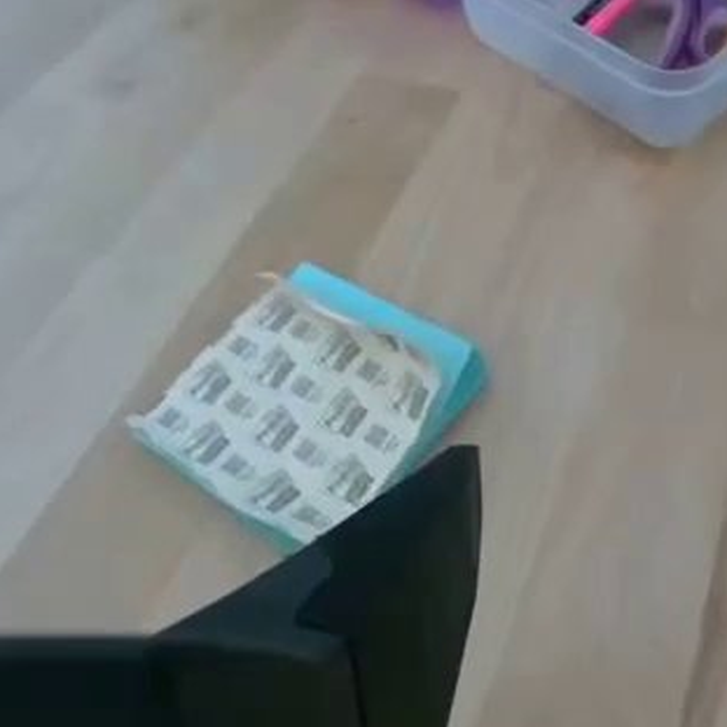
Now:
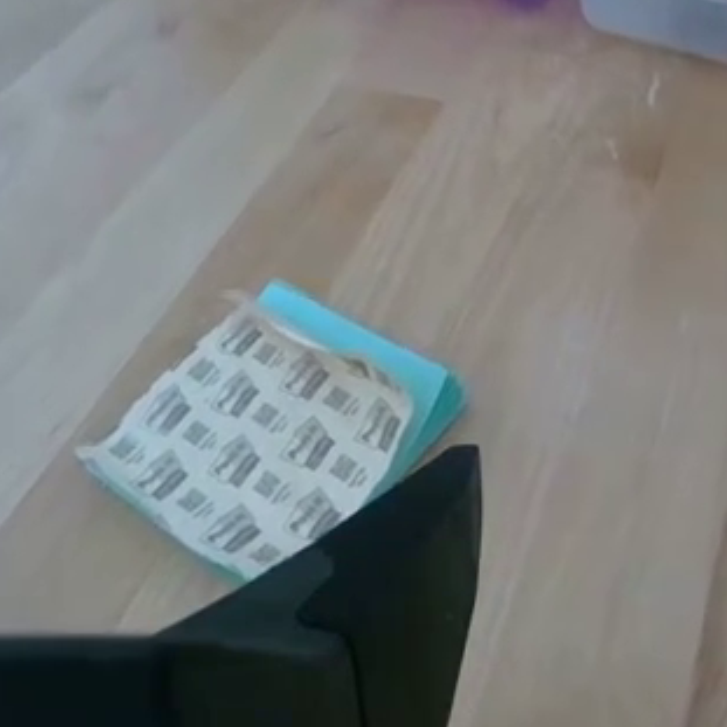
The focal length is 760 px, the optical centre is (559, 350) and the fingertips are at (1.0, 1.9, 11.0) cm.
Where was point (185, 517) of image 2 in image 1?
[229, 480]
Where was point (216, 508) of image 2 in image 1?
[258, 472]
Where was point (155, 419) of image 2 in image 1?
[198, 391]
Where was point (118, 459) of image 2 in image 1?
[164, 428]
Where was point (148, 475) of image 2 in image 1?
[193, 443]
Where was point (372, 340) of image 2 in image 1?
[401, 316]
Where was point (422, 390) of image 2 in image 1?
[448, 363]
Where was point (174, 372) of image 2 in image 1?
[214, 348]
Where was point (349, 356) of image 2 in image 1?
[379, 331]
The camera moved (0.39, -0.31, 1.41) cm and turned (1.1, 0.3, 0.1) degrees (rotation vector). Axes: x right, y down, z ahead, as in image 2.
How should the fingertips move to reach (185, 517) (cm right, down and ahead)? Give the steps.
Match in image 1: (229, 480)
Lens distortion: small
Without the rotation = (229, 480) rotated by (-1.1, -0.3, -0.1) degrees = (223, 496)
Shift in x = 223 - 185 = 38 px
Pixels from centre = 223 - 559 = -336 px
Depth = (focal length · move right - pixels from centre · move ahead) / shift = (760 · 0.39 - (-336) · 1.41) / 38 = (296.4 - (-473.76)) / 38 = 770.16 / 38 = 20.3 cm
Right of the camera = (x - centre x) · depth / focal length = (185 - 559) · 20.3 / 760 = -10.0 cm
Down from the camera = (y - centre y) · depth / focal length = (517 - 350) · 20.3 / 760 = 4.5 cm
From the fingertips = (right, down, depth) - fingertips = (-10.0, 4.5, 20.3) - (1.0, 1.9, 11.0) = (-11.0, 2.6, 9.3) cm
Between the fingers? no
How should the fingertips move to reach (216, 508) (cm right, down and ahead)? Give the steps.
Match in image 1: (258, 472)
Lens distortion: small
Without the rotation = (258, 472) rotated by (-1.1, -0.3, -0.1) degrees = (253, 488)
Shift in x = 253 - 216 = 37 px
Pixels from centre = 253 - 559 = -306 px
Depth = (focal length · move right - pixels from centre · move ahead) / shift = (760 · 0.39 - (-306) · 1.41) / 37 = (296.4 - (-431.46)) / 37 = 727.86 / 37 = 19.7 cm
Right of the camera = (x - centre x) · depth / focal length = (216 - 559) · 19.7 / 760 = -8.9 cm
Down from the camera = (y - centre y) · depth / focal length = (508 - 350) · 19.7 / 760 = 4.1 cm
From the fingertips = (right, down, depth) - fingertips = (-8.9, 4.1, 19.7) - (1.0, 1.9, 11.0) = (-9.9, 2.2, 8.7) cm
Between the fingers? no
